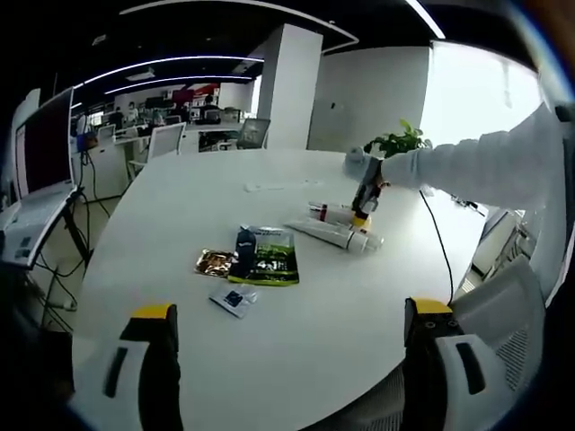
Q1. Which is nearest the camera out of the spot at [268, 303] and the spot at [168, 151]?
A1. the spot at [268, 303]

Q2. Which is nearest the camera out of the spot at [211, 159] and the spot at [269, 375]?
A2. the spot at [269, 375]

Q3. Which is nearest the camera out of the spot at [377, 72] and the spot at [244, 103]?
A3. the spot at [377, 72]

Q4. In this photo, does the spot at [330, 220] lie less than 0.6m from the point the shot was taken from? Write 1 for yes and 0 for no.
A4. 1

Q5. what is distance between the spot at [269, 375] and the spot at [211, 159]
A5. 0.916m

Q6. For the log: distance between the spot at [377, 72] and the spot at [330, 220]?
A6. 3.136m

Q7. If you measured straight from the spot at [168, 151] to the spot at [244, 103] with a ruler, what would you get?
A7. 4.354m

